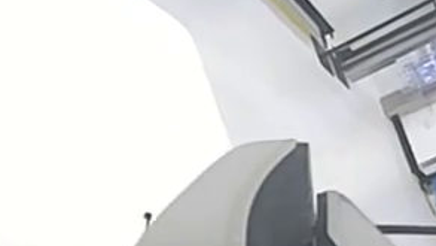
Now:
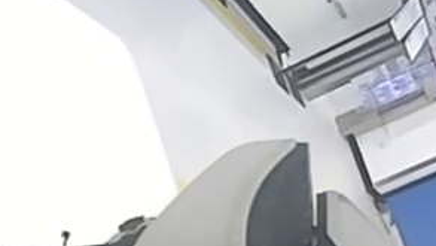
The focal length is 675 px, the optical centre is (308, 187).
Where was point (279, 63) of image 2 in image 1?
[323, 44]
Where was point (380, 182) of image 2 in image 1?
[425, 163]
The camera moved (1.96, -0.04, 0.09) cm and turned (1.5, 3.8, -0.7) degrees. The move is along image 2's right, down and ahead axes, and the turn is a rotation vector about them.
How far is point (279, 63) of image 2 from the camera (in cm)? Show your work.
Match in image 1: (323, 44)
Lens distortion: small
With the camera's turn undone = (323, 44) rotated by (-1.5, -3.8, 0.7) degrees = (280, 62)
Shift in x = 280 - 279 = 1 px, too small to triangulate
Depth ≈ 349.5 cm
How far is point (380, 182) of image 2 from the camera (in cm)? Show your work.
Match in image 1: (425, 163)
Lens distortion: small
With the camera's turn undone = (425, 163) rotated by (-1.5, -3.8, 0.7) degrees = (379, 182)
Shift in x = 379 - 380 = -1 px, too small to triangulate
Depth ≈ 388.0 cm
